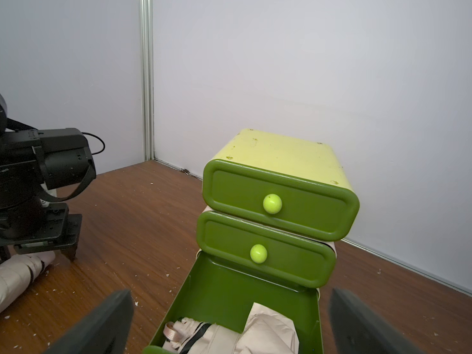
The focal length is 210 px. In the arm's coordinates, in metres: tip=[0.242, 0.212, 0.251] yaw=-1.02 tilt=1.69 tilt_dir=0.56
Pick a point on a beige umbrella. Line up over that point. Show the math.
Beige umbrella: at (238, 342)
Going straight down, the gripper lands: below the image
Error right in the image ≈ 0.038 m
Error up in the image ≈ 0.104 m
Image right, in the arm's axes = (cos(yaw), sin(yaw)) = (cos(-1.02), sin(-1.02)) = (0.523, -0.852)
Image up, in the arm's axes = (-sin(yaw), cos(yaw)) = (0.852, 0.523)
Move = error right · image right + error up · image up = 0.038 · (0.523, -0.852) + 0.104 · (0.852, 0.523) = (0.108, 0.022) m
New position = tip + move = (0.242, 0.212) + (0.108, 0.022) = (0.350, 0.234) m
Length of the move = √(0.108² + 0.022²) = 0.110 m
Already lined up (within 0.02 m)? 0.110 ≥ 0.02, so no
